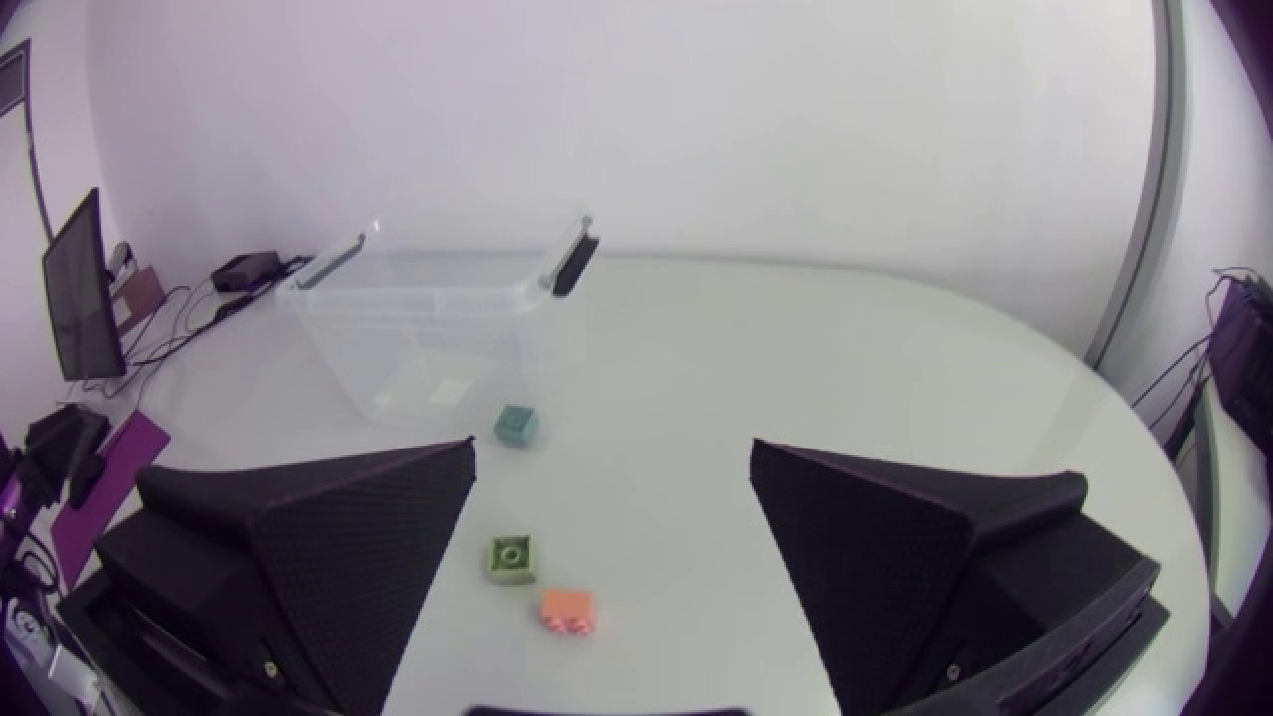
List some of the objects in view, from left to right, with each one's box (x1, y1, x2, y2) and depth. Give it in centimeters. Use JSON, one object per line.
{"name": "black electronic device", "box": [211, 251, 284, 292], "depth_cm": 80.6}
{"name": "clear plastic bin", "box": [278, 217, 597, 432], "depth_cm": 32.4}
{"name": "green toy block", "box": [487, 535, 535, 585], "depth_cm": 29.1}
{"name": "green toy block", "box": [495, 406, 539, 448], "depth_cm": 39.9}
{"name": "orange toy block", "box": [541, 589, 595, 634], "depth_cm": 24.9}

